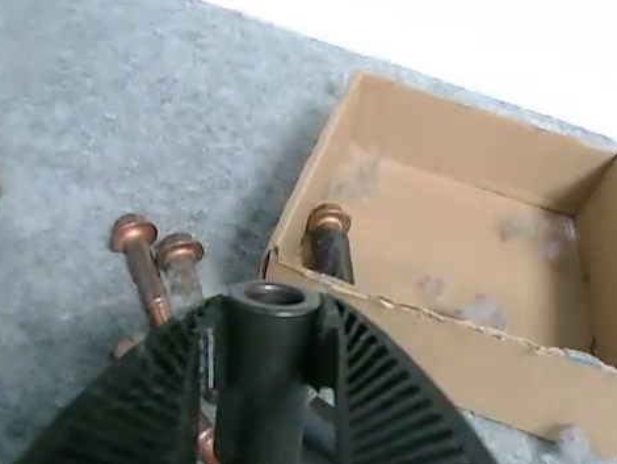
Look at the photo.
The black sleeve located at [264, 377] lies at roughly 4.5 inches from the camera.
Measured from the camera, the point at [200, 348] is 4.2 inches away.
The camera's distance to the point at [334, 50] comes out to 17.7 inches.
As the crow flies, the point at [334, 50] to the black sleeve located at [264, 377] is 14.8 inches.
